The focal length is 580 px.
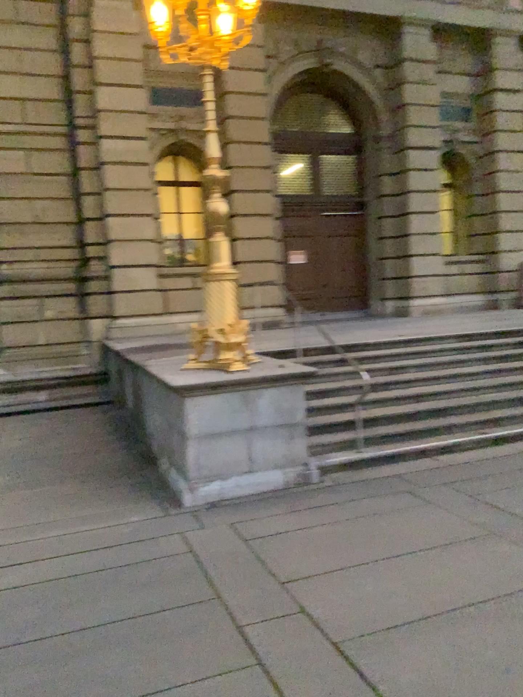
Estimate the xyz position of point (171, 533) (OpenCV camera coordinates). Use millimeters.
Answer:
(-700, 1521, 4570)

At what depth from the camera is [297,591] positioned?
3576mm

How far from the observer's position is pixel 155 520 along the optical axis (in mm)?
4863

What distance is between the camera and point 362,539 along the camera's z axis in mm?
4270

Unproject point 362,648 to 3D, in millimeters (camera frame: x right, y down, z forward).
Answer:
(519, 1565, 2953)

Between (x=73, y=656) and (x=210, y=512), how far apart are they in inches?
80.7

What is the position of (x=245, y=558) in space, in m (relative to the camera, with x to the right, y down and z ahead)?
(-0.11, 1.53, 4.07)

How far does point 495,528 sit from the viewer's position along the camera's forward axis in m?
4.27

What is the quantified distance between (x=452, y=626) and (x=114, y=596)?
2008 mm

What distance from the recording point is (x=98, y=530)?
4676 mm

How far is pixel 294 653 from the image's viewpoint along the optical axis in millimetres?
2953

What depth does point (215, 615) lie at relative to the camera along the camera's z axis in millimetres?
3348

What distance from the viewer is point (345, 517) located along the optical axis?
4.69 metres

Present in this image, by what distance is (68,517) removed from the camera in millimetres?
4965
